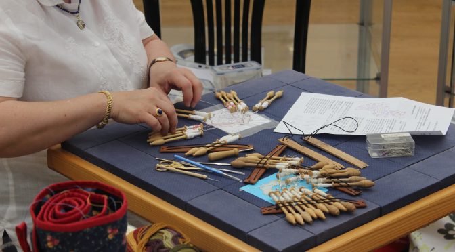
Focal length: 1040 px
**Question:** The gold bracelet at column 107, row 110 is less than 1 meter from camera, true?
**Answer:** no

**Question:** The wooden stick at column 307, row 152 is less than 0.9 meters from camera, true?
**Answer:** no

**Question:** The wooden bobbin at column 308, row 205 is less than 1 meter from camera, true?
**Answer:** no

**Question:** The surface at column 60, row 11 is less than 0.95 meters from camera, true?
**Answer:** no

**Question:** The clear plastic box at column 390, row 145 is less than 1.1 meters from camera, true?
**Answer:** no

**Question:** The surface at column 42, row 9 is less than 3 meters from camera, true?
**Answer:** yes

